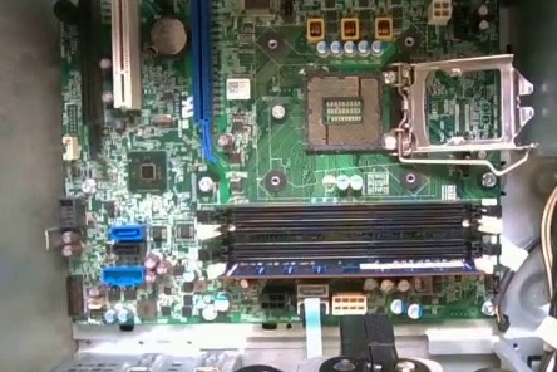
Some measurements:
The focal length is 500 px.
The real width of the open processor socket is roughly 0.041 m.
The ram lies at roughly 0.259 m from the camera.
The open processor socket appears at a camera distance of 0.274 m.
